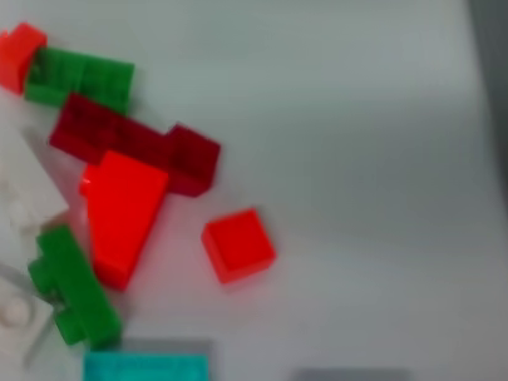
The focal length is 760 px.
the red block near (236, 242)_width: 1.7 centimetres
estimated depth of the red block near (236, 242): 21.3 centimetres
